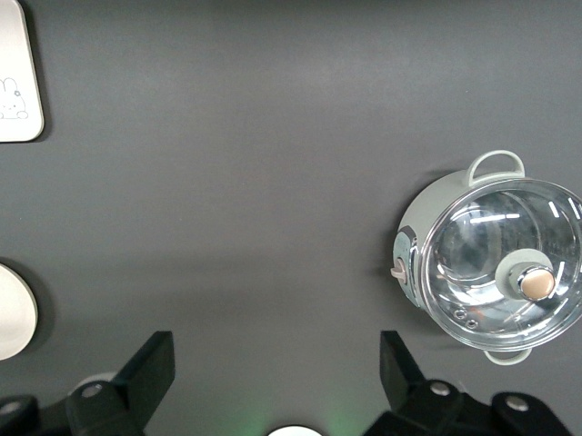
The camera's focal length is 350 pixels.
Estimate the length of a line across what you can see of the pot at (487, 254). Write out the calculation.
Real size ≈ 23.5 cm
Edges: (446, 332), (548, 182)
Apparent size = √((548 − 446)² + (332 − 182)²) = 181 px
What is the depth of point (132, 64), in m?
0.546
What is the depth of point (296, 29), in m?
0.532
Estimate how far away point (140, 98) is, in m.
0.556
